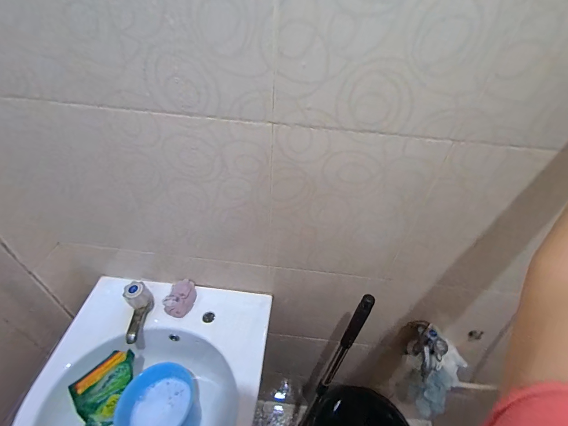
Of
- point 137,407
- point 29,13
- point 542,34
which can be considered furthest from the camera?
point 137,407

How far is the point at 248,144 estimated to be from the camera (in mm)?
424

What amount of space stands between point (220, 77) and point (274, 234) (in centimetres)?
29.2

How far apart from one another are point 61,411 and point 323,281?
1.850 ft

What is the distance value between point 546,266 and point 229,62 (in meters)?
0.388

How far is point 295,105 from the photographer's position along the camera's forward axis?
0.379m

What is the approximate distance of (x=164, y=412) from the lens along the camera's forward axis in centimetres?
56.4

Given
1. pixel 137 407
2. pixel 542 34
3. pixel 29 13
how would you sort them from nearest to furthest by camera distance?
pixel 542 34, pixel 29 13, pixel 137 407

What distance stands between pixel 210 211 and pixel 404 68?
14.59 inches

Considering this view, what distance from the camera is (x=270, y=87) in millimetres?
366

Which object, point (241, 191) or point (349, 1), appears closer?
point (349, 1)

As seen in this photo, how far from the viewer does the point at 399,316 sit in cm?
71.4

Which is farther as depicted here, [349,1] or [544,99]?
[544,99]

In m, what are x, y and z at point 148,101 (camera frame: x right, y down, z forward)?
(-0.183, -0.150, 0.390)

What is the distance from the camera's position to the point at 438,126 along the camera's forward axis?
37.8 centimetres

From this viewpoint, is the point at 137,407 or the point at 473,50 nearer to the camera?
the point at 473,50

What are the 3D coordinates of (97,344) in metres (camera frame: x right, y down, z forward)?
(-0.386, 0.271, 0.596)

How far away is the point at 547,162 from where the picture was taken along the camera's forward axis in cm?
39.9

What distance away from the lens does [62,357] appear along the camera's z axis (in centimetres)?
56.7

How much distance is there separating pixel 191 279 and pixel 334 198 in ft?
1.323

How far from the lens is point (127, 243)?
2.094 ft

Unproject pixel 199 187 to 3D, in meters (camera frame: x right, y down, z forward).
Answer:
(-0.142, -0.043, 0.483)

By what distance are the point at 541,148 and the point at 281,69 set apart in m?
0.362
